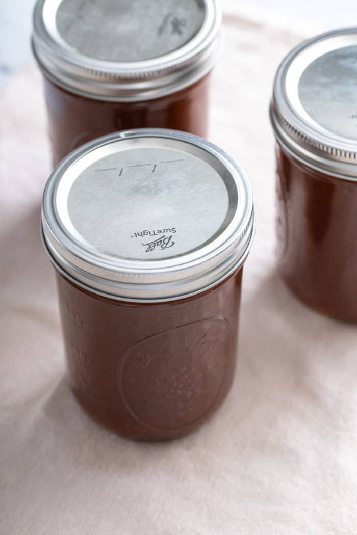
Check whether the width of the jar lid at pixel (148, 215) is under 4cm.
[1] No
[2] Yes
1
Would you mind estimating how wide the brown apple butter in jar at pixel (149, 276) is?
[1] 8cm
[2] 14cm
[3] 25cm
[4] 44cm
1
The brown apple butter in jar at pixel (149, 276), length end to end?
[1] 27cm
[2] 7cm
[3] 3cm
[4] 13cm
4
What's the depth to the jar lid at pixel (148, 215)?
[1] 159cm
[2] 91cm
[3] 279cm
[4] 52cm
4
